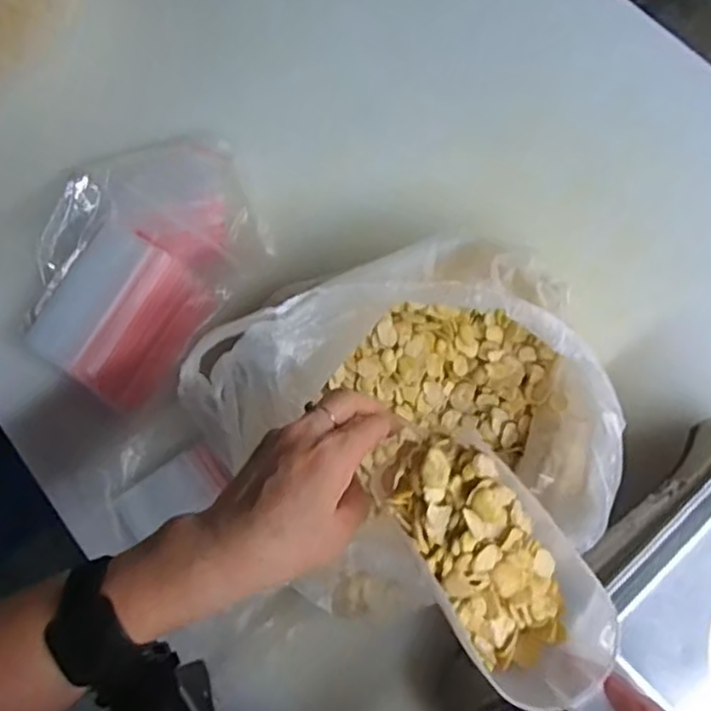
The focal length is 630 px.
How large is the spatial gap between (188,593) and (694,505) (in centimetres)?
35.9

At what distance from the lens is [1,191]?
593 mm

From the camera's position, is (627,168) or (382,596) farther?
(627,168)

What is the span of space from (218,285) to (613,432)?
1.130 ft

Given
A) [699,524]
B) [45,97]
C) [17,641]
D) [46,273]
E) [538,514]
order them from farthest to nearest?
[45,97], [46,273], [699,524], [538,514], [17,641]

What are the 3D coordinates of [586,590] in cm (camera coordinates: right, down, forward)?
(12.6, 13.0, 37.6)

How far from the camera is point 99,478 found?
0.528 meters

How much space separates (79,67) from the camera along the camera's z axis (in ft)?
2.136

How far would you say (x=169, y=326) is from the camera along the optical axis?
0.559m

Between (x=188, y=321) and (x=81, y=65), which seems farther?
(x=81, y=65)

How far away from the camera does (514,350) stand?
53.5cm

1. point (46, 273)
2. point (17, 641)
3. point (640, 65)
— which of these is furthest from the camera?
point (640, 65)

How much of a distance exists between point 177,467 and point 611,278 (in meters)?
0.465

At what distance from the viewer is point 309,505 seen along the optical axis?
1.113 feet

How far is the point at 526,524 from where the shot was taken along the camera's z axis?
37.3cm

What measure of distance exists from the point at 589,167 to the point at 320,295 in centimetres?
41.6

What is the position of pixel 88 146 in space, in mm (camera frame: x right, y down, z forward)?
(-300, -236, 664)

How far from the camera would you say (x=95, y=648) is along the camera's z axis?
1.041 ft

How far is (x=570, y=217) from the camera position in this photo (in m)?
0.697

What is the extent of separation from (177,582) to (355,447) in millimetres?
120

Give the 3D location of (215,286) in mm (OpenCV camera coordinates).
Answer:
(-132, -65, 573)

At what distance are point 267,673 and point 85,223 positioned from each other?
16.87 inches

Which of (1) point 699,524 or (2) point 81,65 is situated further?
(2) point 81,65
